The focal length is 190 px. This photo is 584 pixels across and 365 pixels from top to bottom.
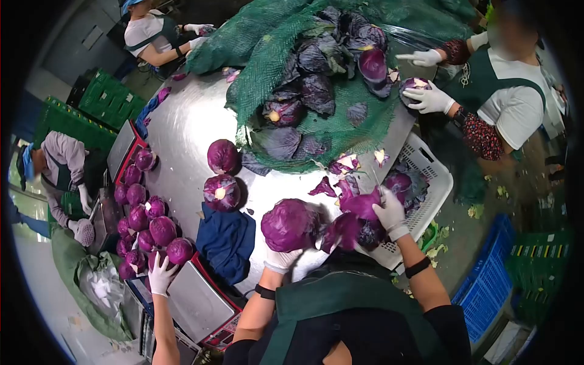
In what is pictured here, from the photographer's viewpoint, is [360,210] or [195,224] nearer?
[360,210]

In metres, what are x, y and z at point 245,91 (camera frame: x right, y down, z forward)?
(-0.139, -0.254, 0.481)

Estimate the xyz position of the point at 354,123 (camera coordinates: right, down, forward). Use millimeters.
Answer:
(201, -189, 581)

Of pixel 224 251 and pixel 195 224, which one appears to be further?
pixel 195 224

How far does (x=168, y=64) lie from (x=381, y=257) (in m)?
1.602

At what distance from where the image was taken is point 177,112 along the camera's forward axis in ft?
2.437

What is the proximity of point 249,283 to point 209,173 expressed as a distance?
409 millimetres

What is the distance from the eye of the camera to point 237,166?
1.985 feet

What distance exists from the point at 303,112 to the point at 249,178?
0.943 ft

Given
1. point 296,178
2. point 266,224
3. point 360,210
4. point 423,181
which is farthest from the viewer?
point 423,181

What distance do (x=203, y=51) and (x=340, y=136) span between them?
0.763 metres

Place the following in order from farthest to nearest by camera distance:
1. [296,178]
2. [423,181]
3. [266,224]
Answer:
[423,181], [296,178], [266,224]

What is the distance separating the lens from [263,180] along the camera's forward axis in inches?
23.65

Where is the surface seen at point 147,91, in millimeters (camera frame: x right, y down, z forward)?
(-1983, -1200, 1728)

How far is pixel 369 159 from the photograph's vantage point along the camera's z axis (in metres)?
0.563

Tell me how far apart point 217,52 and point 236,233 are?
0.744 m

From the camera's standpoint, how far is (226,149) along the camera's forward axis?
0.540 m

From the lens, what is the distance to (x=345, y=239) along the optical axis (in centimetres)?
51.6

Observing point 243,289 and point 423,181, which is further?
point 423,181

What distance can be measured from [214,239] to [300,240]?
332 millimetres

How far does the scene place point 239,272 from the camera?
0.509 m

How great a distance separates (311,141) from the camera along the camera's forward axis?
0.570 m

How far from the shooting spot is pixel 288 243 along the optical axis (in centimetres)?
37.9
